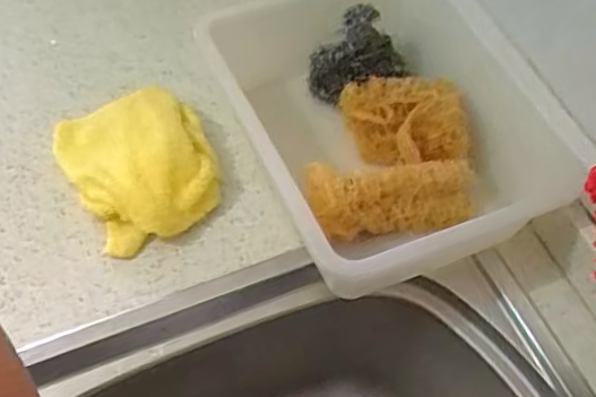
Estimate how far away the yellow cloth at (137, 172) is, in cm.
51.7
